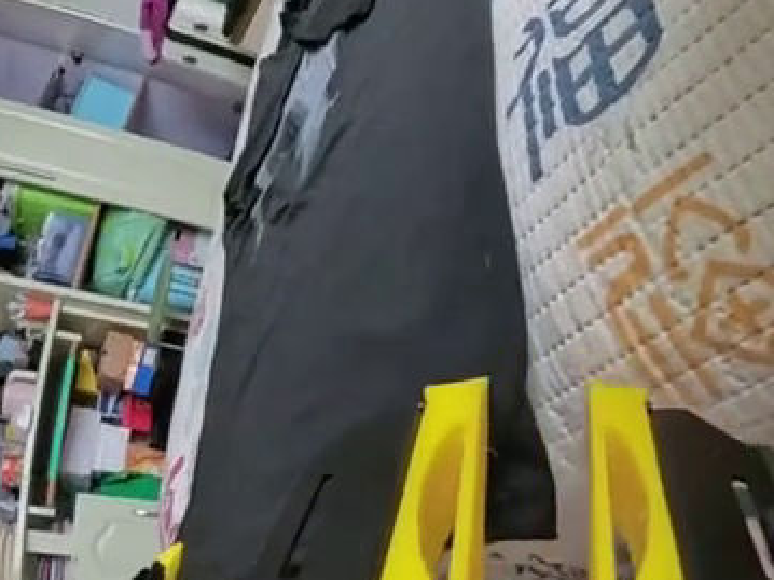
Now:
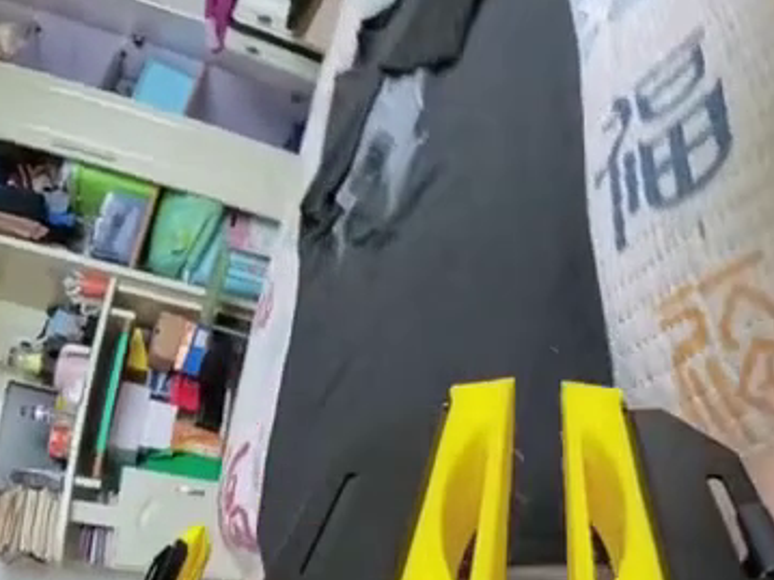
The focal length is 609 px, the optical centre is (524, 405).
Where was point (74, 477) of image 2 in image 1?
[27, 506]
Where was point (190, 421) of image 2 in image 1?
[143, 442]
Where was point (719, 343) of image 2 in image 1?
[663, 275]
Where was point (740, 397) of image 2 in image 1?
[697, 341]
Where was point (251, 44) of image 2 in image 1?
[188, 53]
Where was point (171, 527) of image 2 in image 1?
[133, 551]
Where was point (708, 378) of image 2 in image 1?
[653, 320]
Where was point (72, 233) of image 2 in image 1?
[14, 257]
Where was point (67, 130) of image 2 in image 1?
[8, 151]
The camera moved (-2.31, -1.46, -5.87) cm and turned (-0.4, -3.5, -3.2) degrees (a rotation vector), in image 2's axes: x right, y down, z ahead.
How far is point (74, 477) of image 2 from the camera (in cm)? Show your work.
In image 1: (27, 506)
Lens distortion: too large to triangulate
Depth by eye ≈ 233.8 cm
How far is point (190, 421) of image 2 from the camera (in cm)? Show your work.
In image 1: (143, 442)
Lens distortion: too large to triangulate
Depth by eye ≈ 304.1 cm
